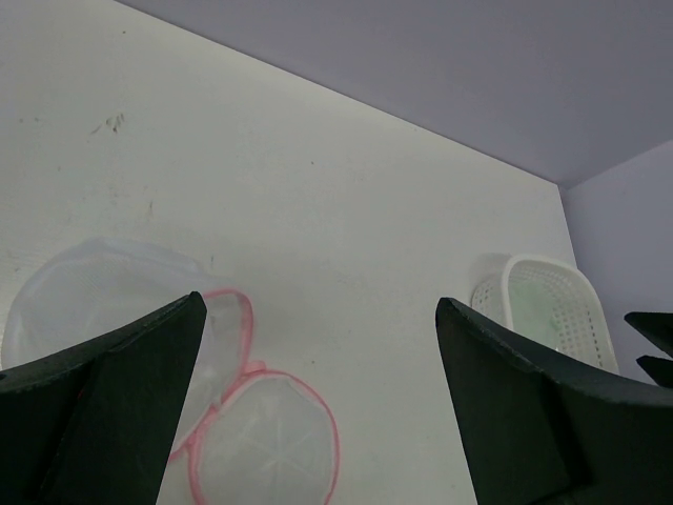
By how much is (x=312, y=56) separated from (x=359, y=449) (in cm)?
52.5

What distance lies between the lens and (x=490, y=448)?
99 mm

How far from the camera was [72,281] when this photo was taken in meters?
0.38

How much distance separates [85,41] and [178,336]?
1.635 feet

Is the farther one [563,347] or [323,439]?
[563,347]

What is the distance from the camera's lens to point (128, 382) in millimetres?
97

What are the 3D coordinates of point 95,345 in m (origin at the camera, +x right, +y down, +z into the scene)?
(-0.057, 0.022, 0.097)

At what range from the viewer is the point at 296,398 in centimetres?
45.3

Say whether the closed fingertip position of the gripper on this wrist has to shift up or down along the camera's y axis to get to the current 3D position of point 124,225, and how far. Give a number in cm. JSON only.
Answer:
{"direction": "up", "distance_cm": 4.8}

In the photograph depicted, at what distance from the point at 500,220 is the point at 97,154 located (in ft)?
2.11

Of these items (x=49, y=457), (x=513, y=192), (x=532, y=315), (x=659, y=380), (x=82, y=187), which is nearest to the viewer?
(x=49, y=457)

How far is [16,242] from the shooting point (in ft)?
1.22

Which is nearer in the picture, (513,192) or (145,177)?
(145,177)

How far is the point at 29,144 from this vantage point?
0.41 metres

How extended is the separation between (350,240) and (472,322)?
453 millimetres

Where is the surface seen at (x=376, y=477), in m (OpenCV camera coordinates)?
(0.049, 0.256, 0.472)

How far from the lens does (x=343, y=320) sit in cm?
51.8

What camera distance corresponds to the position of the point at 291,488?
41.8 cm

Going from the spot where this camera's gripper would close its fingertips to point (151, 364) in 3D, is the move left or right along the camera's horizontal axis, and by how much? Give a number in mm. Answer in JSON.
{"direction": "left", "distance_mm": 43}

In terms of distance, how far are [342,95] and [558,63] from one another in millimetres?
322

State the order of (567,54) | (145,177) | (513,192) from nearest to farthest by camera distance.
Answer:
(145,177) < (567,54) < (513,192)

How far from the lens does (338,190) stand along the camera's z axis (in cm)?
58.4

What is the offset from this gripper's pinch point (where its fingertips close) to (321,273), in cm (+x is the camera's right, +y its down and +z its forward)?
(-1.1, 0.5, 37.6)

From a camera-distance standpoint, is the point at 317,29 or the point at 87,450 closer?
the point at 87,450

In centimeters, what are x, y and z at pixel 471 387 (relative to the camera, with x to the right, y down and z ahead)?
(3.8, 3.7, 11.3)

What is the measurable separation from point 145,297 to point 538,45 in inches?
23.62

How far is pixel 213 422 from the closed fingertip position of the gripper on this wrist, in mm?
312
